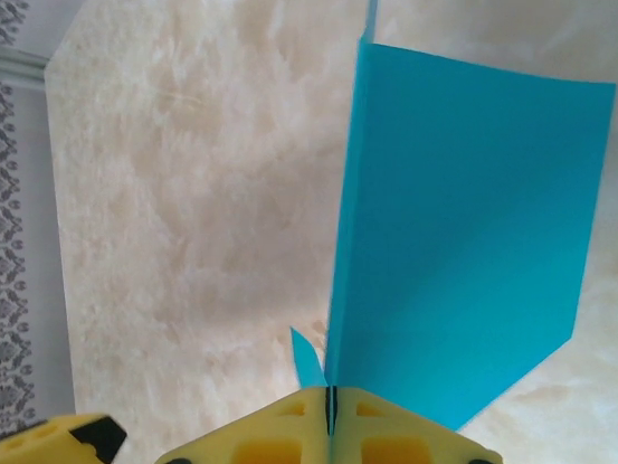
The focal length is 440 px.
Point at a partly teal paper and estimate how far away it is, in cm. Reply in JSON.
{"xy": [475, 161], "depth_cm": 18.8}
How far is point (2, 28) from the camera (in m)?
0.60
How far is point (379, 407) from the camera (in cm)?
8.0
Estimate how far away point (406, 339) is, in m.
0.20
